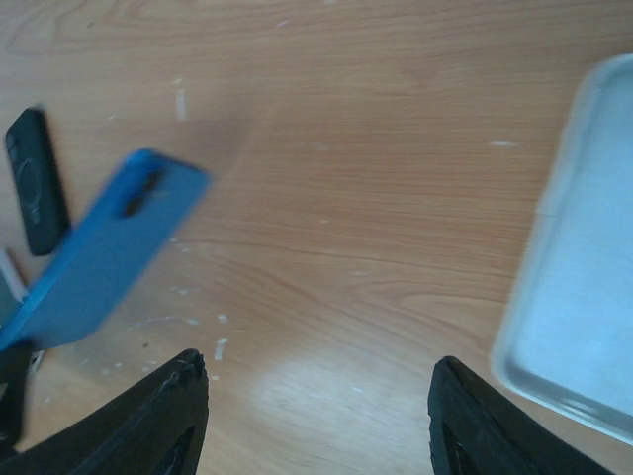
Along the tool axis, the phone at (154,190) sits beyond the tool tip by 5in.
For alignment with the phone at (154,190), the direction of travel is left.
